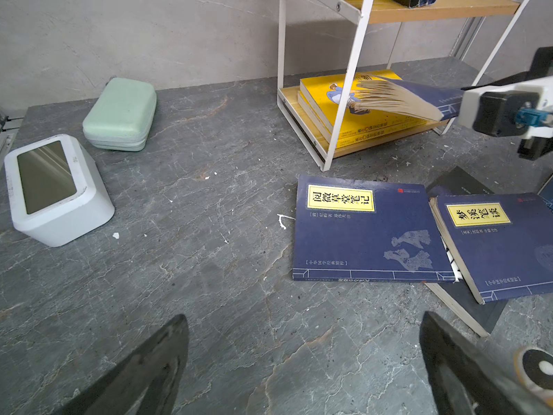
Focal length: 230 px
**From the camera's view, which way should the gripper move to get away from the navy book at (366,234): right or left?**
Left.

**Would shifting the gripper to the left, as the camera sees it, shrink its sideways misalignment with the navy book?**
No.

